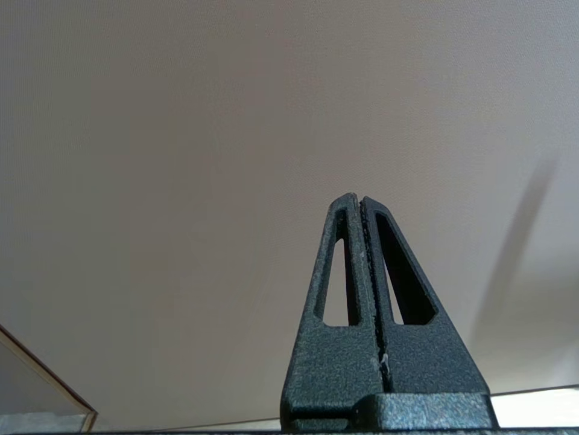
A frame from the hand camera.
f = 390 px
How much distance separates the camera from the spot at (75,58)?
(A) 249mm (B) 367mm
(B) 367mm

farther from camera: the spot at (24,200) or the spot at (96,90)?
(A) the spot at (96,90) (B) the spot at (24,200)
(B) the spot at (24,200)

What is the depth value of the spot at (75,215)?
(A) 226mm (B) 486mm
(B) 486mm

